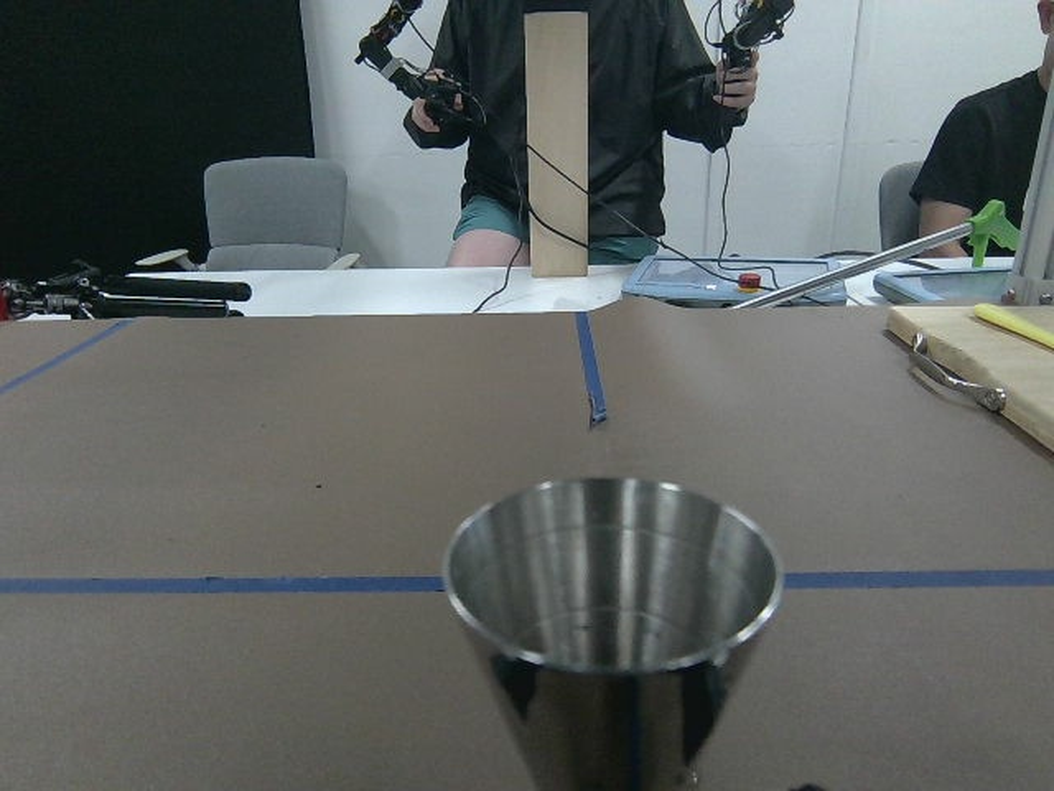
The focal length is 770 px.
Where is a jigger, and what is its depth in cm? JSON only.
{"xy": [611, 612], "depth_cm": 14.2}
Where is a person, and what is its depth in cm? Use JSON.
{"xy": [626, 102], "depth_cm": 151.0}
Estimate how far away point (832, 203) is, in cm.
249.6
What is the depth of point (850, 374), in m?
0.511
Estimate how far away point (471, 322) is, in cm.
65.6
